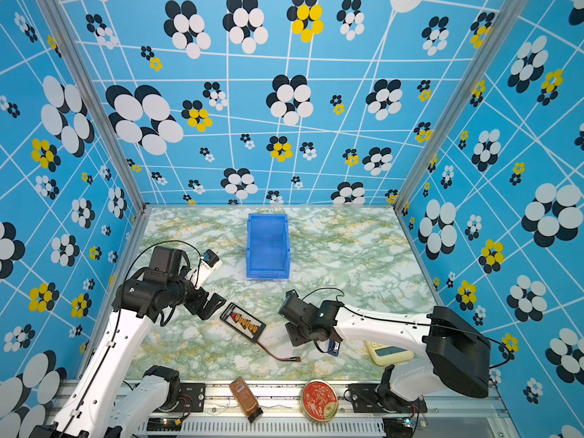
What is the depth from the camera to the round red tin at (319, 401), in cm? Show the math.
Edges: (299, 401), (339, 401)
Physical size: about 10.5 cm
Size in the image = 339 - 299 = 40 px
Focal length: about 270 px
Depth = focal length * physical size / size in the image = 270 * 10.5 / 40 = 70.9 cm
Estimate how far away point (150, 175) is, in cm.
114.1
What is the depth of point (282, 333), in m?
0.871
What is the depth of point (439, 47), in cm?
78.2
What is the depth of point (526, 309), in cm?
68.1
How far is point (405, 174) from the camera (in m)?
1.136
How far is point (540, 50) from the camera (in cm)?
64.4
